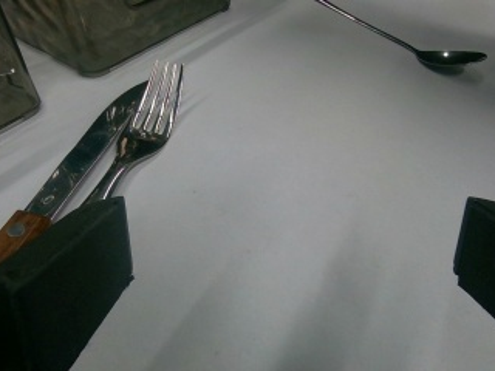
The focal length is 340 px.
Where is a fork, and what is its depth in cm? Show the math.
Position in the image: (144, 138)
Edge pixels: (125, 130), (160, 148)
Span in the image = √((160 - 125)² + (148 - 130)²) = 39 px
Real span ≈ 2.2 cm
Distance = focal length · real span / span in the image = 340 · 2.2 / 39 = 19.2 cm
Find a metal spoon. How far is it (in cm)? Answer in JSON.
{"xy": [438, 57], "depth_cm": 26.6}
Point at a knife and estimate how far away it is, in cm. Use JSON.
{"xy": [30, 220], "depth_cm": 13.0}
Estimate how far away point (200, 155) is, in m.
0.18
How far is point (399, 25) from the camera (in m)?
0.32
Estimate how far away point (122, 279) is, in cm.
8.5
